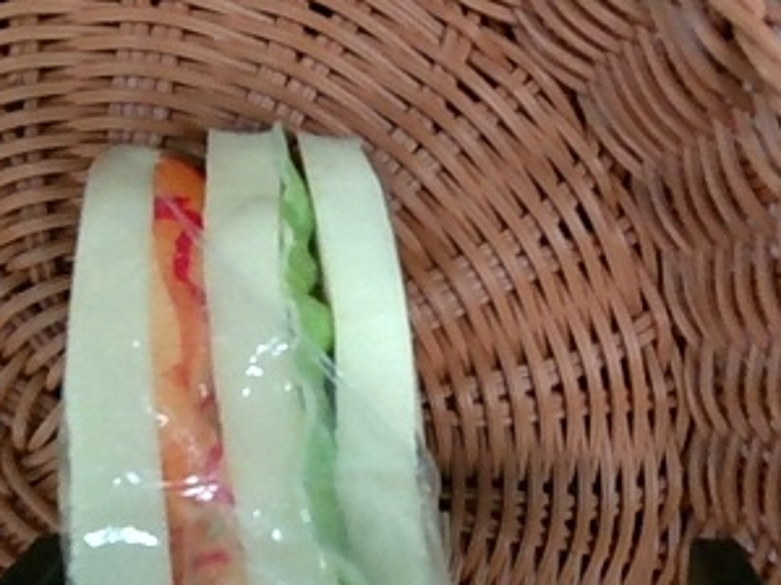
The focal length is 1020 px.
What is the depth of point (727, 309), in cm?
18.2
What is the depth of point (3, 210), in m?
0.196
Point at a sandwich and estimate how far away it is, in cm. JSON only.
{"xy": [244, 458], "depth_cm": 14.3}
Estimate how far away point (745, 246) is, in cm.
17.3
